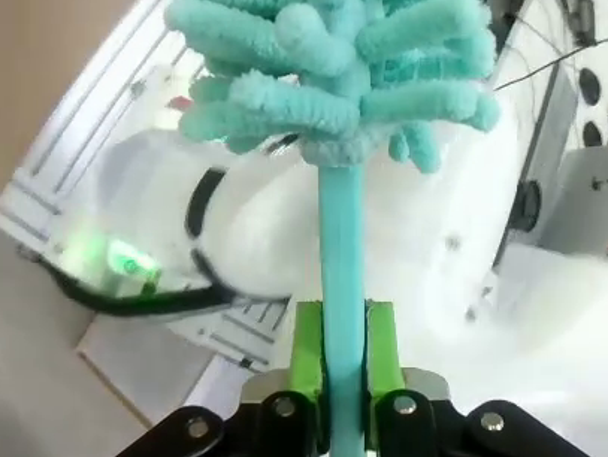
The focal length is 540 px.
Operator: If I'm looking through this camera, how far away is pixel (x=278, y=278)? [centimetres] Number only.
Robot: 40.2
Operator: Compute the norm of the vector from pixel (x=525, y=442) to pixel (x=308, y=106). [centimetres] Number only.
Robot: 7.9
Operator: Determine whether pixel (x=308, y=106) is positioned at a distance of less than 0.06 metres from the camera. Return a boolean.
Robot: False
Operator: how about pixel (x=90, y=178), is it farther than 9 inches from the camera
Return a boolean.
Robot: True
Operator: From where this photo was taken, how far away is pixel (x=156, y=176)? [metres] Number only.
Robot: 0.531
